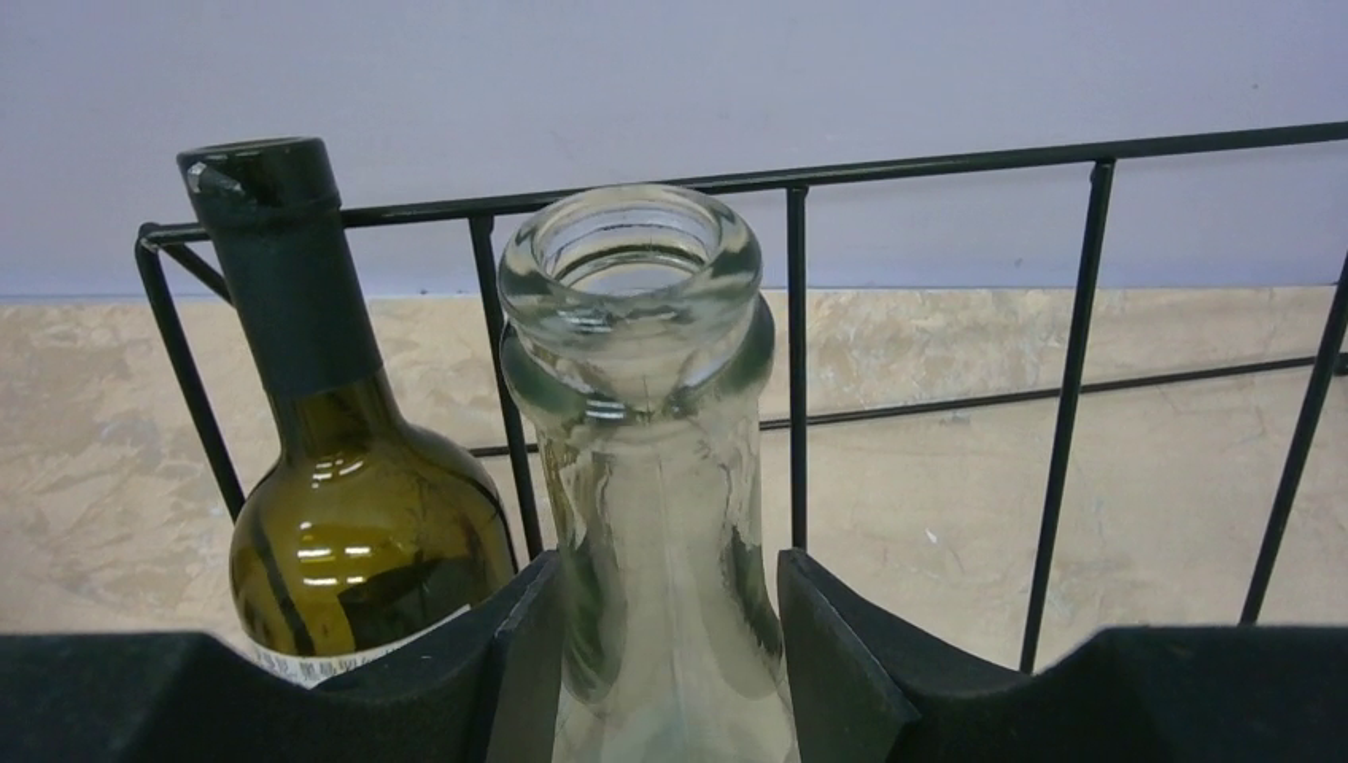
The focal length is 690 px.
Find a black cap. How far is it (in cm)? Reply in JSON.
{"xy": [259, 182], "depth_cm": 14.5}
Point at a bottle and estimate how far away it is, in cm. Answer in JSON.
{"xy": [372, 552], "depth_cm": 17.2}
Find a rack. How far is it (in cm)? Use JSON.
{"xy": [161, 239], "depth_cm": 17.0}
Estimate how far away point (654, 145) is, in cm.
34.0
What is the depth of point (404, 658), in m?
0.082
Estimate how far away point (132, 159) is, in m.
0.337
